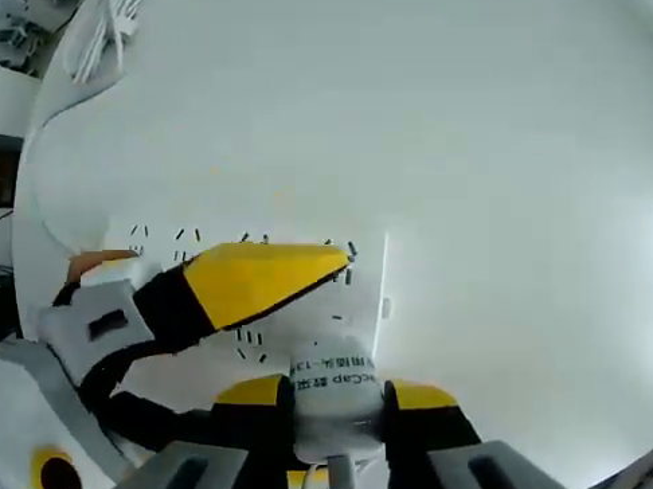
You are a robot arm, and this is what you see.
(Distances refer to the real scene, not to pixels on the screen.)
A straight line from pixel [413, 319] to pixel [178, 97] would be 9.6 inches long.
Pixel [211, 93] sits 7.2 inches from the camera.
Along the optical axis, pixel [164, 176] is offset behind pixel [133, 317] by 4.3 inches.
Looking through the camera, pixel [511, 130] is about 6.0 inches away.
